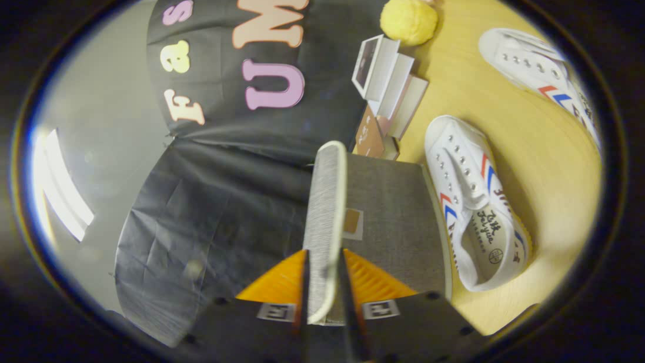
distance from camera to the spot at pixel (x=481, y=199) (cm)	13.2
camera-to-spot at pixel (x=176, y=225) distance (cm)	75.8
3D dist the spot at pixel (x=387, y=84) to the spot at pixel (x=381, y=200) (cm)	27.3
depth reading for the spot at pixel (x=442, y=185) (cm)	18.5
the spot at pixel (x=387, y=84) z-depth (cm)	32.4
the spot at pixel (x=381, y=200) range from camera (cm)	22.5
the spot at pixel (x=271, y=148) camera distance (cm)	112.7
